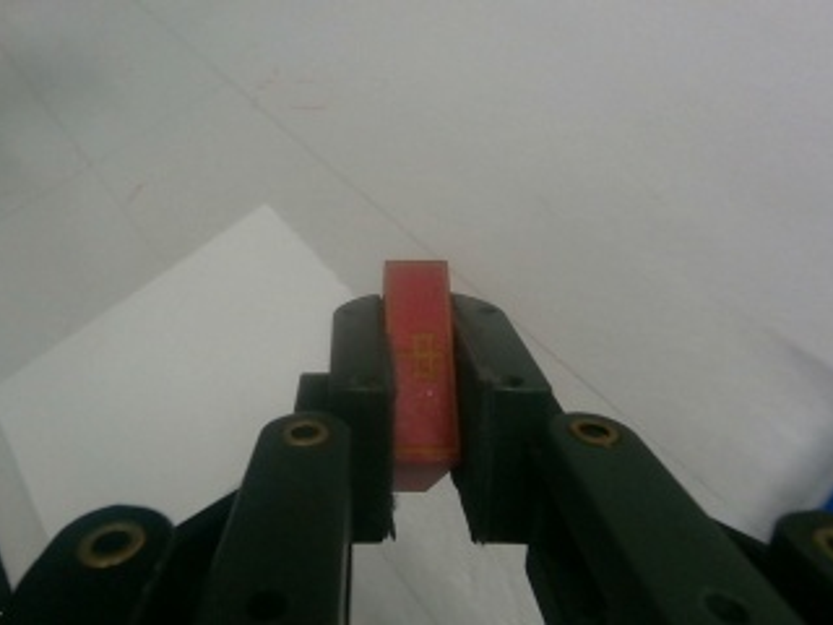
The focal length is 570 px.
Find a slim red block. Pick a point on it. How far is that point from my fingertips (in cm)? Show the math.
Where the fingertips would meet: pixel (408, 344), depth ≈ 11.2 cm
Slim red block: pixel (420, 373), depth ≈ 9.0 cm
Ahead = object depth - fingertip depth = 9.0 - 11.2 = -2.2 cm
Right of the fingertips ≈ 0.0 cm
Down from the fingertips ≈ 0.3 cm
Straight-line distance = √(ahead² + right² + down²) = √((-2.2)² + 0.0² + 0.3²) = 2.2 cm
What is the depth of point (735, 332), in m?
0.20
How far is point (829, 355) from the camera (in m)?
0.19
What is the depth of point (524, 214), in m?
0.24
